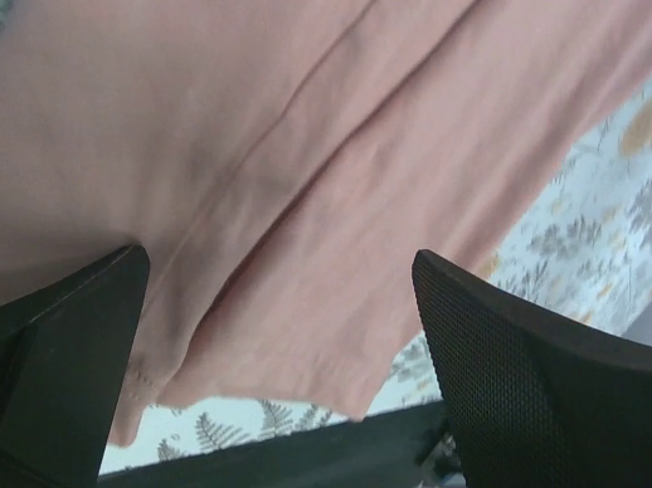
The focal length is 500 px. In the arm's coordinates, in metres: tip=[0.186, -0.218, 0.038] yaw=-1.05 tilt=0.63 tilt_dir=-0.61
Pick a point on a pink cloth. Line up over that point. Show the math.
Pink cloth: pixel (287, 92)
Where the gripper would land: (245, 226)
Offset right in the picture ≈ 0.019 m
Offset up in the picture ≈ 0.040 m
Picture right, in the arm's axes = (cos(yaw), sin(yaw)) = (cos(-1.05), sin(-1.05)) = (0.498, -0.867)
Picture up, in the arm's axes = (-sin(yaw), cos(yaw)) = (0.867, 0.498)
Move = offset right × picture right + offset up × picture up = 0.019 × (0.498, -0.867) + 0.040 × (0.867, 0.498) = (0.044, 0.003) m
New position = tip + move = (0.186, -0.218) + (0.044, 0.003) = (0.230, -0.215) m
Distance to move = √(0.044² + 0.003²) = 0.044 m
Lined up already (within 0.02 m)? 0.044 ≥ 0.02, so no
